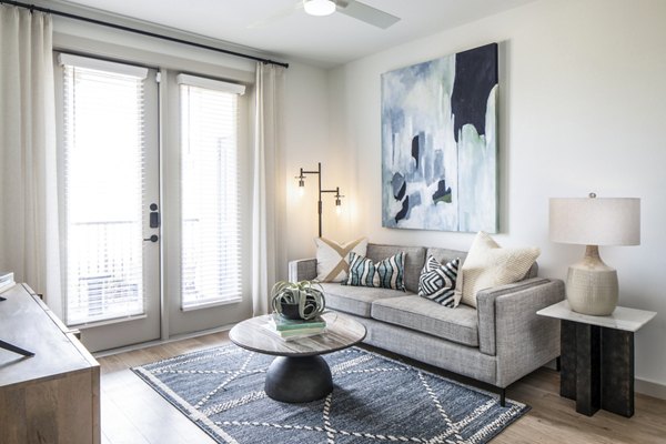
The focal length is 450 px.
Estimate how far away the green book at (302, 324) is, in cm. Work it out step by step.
Edges: (271, 321), (326, 325)
True size ~ 31.7 cm
Apparent size = sqrt((326 - 271)**2 + (325 - 321)**2) = 55 px
Distance = focal length * true size / apparent size = 450 * 31.7 / 55 = 259.4 cm
